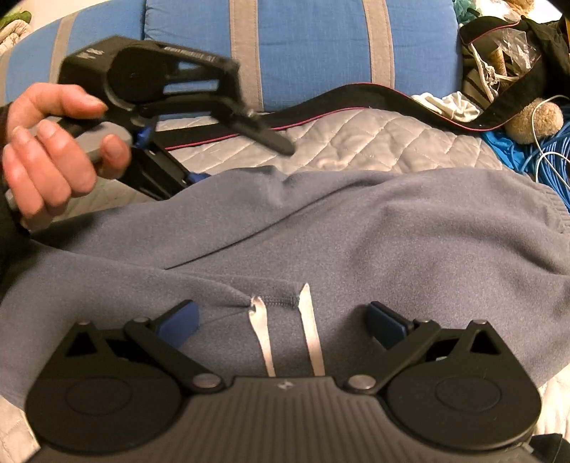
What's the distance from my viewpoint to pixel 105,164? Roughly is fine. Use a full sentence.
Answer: The camera is separated from pixel 105,164 by 0.13 meters.
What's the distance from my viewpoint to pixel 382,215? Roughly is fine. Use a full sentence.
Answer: The camera is separated from pixel 382,215 by 0.17 meters.
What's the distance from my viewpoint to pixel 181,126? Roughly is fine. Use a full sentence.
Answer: The camera is separated from pixel 181,126 by 0.37 meters.
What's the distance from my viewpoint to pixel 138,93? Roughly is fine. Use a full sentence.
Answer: The camera is separated from pixel 138,93 by 0.13 meters.
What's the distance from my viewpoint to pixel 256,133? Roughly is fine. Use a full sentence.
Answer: The camera is separated from pixel 256,133 by 0.14 meters.
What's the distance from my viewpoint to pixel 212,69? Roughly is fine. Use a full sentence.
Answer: The camera is separated from pixel 212,69 by 0.12 meters.
